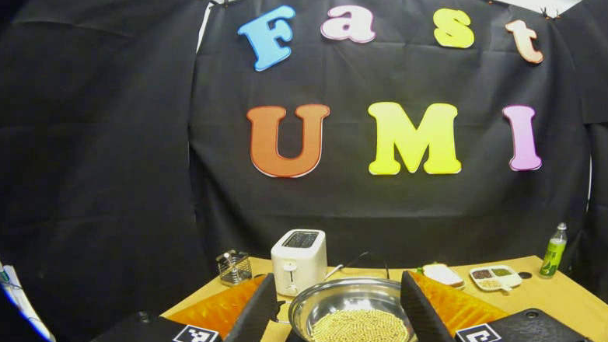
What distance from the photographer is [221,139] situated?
94.4 centimetres

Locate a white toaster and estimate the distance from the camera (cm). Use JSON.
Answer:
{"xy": [299, 259], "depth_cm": 57.0}

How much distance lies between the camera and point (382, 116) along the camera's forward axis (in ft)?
2.781

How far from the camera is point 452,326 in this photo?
0.070 m

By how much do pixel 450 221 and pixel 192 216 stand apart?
0.975 meters

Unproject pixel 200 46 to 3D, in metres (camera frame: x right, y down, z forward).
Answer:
(-0.546, -0.690, 1.018)

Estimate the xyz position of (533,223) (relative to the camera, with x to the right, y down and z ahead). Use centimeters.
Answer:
(89.3, 24.7, 64.7)

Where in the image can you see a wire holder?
[234, 268]

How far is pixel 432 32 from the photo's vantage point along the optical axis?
80.8 cm

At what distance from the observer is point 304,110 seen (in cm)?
90.0

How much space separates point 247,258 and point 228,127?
22.24 inches

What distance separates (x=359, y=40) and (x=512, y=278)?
3.761 ft

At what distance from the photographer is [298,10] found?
0.942 m

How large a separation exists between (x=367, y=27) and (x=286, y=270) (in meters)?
1.069

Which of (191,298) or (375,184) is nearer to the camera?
(191,298)

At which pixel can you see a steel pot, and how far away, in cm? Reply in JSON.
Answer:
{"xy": [350, 318], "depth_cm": 39.3}

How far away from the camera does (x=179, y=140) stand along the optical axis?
2.939ft

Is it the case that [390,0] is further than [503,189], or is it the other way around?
[390,0]

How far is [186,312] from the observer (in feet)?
0.300

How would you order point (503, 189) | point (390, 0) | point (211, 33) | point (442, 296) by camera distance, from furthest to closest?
1. point (211, 33)
2. point (390, 0)
3. point (503, 189)
4. point (442, 296)
